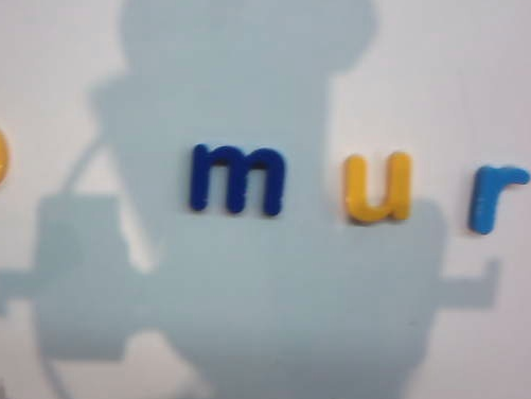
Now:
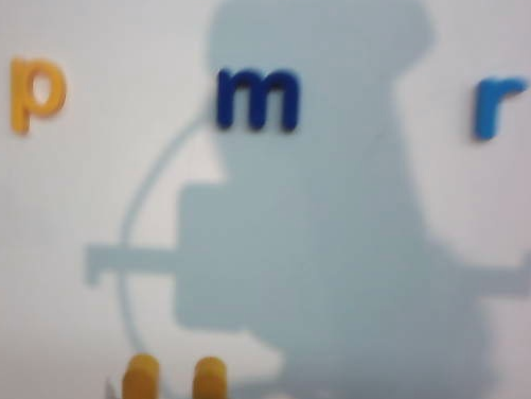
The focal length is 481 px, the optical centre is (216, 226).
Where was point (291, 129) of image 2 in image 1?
[274, 215]
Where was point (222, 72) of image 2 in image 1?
[198, 148]
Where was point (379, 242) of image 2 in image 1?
[369, 338]
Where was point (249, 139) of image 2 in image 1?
[224, 223]
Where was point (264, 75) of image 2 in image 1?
[247, 152]
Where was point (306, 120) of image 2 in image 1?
[291, 204]
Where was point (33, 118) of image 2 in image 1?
out of view
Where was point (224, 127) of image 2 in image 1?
[196, 209]
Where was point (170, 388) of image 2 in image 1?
out of view
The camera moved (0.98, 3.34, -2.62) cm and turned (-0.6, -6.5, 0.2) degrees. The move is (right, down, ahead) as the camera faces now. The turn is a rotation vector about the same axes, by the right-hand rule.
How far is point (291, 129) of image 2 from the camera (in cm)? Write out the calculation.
Match in image 1: (274, 215)
Lens distortion: small
With the camera's turn undone = (274, 215) rotated by (0.6, 6.5, -0.2) degrees = (330, 209)
Parallax in y = 209 − 129 = 80 px
Pixels from centre = 209 − 226 = -17 px
Depth = (focal length × move down − pixels from centre × move ahead) ÷ parallax = (481 × 3.34 − (-17) × (-2.62)) ÷ 80 = (1606.54 − 44.54) ÷ 80 = 1562 ÷ 80 = 19.5 cm
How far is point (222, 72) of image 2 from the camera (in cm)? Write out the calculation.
Match in image 1: (198, 148)
Lens distortion: small
With the camera's turn undone = (198, 148) rotated by (0.6, 6.5, -0.2) degrees = (252, 143)
Parallax in y = 143 − 72 = 71 px
Pixels from centre = 143 − 226 = -83 px
Depth = (focal length × move down − pixels from centre × move ahead) ÷ parallax = (481 × 3.34 − (-83) × (-2.62)) ÷ 71 = (1606.54 − 217.46) ÷ 71 = 1389.08 ÷ 71 = 19.6 cm
